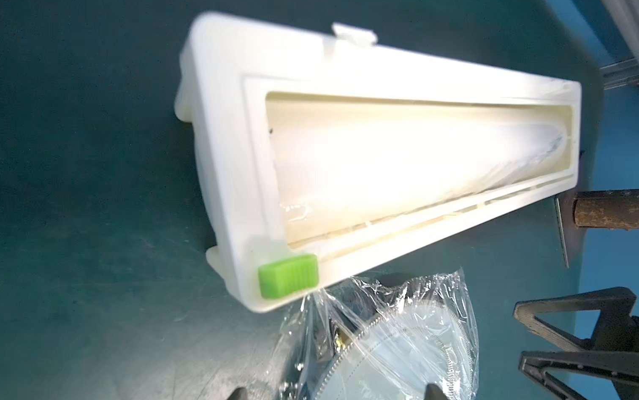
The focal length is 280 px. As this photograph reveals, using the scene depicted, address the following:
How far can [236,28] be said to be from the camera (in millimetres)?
95

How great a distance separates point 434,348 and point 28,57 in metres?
0.32

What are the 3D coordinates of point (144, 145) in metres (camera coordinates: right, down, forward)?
(-0.087, -0.024, 0.150)

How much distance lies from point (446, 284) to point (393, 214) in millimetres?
181

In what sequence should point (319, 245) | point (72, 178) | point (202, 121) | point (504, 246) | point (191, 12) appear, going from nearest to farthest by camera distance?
point (202, 121), point (319, 245), point (72, 178), point (191, 12), point (504, 246)

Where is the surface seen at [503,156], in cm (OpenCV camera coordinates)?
(13.5, -2.9, 20.1)

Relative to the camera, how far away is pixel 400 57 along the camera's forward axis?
0.13 metres

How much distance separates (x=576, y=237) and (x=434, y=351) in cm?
43.1

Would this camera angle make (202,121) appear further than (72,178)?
No

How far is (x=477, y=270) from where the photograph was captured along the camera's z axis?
31.4 cm

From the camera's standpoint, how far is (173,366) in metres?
0.16

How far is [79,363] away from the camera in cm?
13.8

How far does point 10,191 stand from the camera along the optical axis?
0.13 m

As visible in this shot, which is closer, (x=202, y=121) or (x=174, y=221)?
(x=202, y=121)

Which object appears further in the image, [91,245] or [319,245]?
[91,245]

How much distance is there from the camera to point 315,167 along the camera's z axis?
0.13 meters

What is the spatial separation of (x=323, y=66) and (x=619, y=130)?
70.8cm

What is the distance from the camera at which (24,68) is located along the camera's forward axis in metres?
0.13

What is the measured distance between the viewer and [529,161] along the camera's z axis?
0.22 meters

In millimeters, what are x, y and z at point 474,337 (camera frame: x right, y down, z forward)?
(188, 155, 318)

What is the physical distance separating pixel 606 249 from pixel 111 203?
76.2cm

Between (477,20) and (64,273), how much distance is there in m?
0.38

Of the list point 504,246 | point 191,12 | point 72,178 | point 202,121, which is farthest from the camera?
point 504,246
